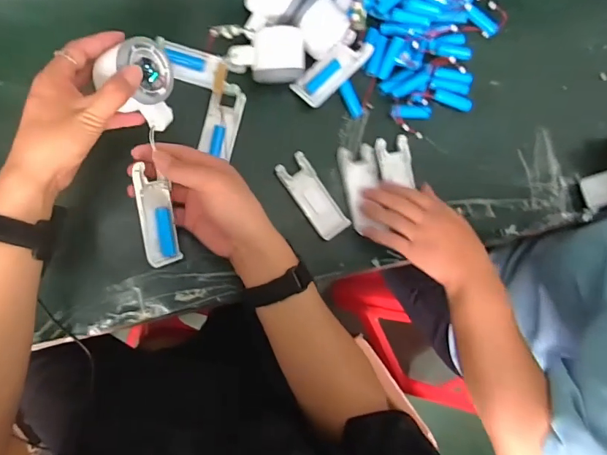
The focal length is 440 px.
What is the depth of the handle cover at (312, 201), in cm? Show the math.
Opposite edges: (281, 164), (333, 238)
Actual size ≈ 10.9 cm
Apparent size = √((333 - 281)² + (238 - 164)²) = 90 px
Distance = focal length · actual size / apparent size = 440 · 10.9 / 90 = 53.3 cm
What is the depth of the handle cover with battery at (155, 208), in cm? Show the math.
Opposite edges: (142, 162), (163, 266)
Actual size ≈ 10.8 cm
Apparent size = √((163 - 142)² + (266 - 162)²) = 106 px
Distance = focal length · actual size / apparent size = 440 · 10.8 / 106 = 44.8 cm
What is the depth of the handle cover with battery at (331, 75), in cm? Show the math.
Opposite edges: (304, 101), (367, 43)
Actual size ≈ 10.4 cm
Apparent size = √((367 - 304)² + (101 - 43)²) = 86 px
Distance = focal length · actual size / apparent size = 440 · 10.4 / 86 = 53.2 cm
